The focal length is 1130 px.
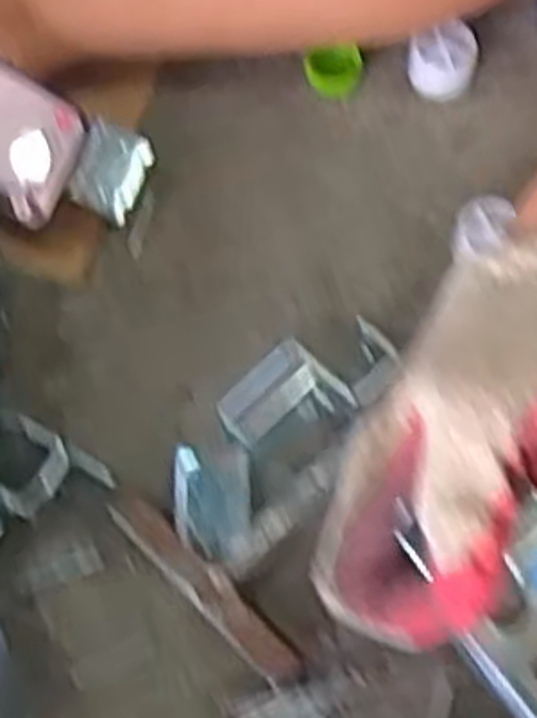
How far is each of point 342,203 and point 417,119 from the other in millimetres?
69

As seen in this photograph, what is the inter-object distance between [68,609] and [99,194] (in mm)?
199

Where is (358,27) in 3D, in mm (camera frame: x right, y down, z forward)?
(46, -169, 563)

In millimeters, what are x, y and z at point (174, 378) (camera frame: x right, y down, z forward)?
(-46, 9, 553)

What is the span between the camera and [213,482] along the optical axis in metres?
0.521

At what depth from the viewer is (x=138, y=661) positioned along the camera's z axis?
496 millimetres

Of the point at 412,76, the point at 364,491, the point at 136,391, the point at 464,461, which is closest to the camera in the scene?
the point at 464,461

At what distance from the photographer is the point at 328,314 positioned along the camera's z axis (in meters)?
0.573

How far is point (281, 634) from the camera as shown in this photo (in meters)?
0.499

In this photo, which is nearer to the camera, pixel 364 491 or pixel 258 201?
pixel 364 491

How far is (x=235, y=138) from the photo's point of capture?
60.5 centimetres

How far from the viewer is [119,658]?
0.496 m

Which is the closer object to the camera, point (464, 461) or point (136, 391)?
point (464, 461)

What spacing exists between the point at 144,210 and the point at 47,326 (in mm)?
80

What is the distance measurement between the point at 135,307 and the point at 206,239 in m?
0.053

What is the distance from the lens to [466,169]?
596 mm

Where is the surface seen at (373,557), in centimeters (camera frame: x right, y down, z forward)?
(3.3, 6.2, 36.7)

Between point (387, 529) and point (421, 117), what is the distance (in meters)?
0.313

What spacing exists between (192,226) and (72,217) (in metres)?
0.062

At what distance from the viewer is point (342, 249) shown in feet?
1.912

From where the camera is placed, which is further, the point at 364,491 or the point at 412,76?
the point at 412,76

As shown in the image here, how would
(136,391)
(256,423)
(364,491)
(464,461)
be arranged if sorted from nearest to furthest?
(464,461)
(364,491)
(256,423)
(136,391)

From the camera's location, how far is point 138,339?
56.0 cm
